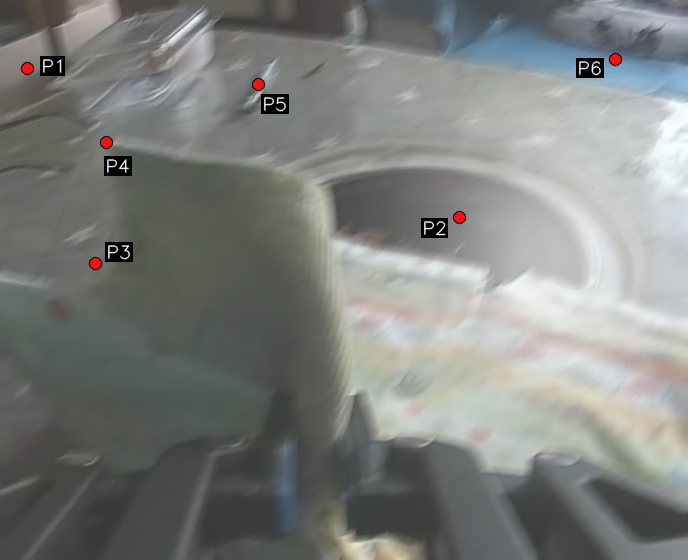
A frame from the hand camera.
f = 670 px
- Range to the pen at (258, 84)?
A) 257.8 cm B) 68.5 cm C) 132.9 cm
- B
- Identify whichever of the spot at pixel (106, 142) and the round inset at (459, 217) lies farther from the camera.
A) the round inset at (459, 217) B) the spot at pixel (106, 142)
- B
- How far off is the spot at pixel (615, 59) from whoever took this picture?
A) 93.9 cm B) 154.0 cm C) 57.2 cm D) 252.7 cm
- B
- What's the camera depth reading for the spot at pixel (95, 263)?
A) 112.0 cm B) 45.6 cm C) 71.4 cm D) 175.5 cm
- B
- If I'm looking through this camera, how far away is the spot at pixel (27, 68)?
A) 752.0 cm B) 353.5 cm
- B
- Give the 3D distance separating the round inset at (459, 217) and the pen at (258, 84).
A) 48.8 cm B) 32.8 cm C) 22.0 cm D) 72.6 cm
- B
